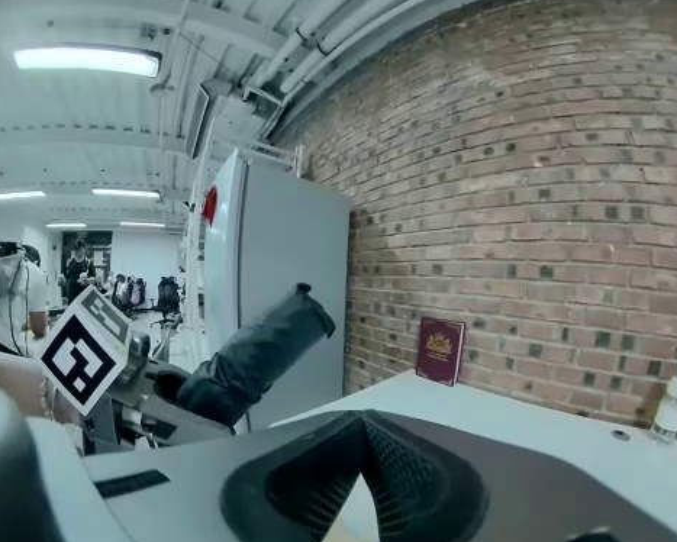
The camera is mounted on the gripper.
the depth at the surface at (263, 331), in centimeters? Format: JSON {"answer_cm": 21.0}
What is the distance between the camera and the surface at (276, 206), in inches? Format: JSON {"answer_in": 32.1}
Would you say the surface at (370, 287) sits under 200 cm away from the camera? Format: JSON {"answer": true}
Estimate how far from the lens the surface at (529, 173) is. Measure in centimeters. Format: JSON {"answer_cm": 52.1}
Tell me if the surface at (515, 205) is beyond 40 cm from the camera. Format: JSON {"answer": true}
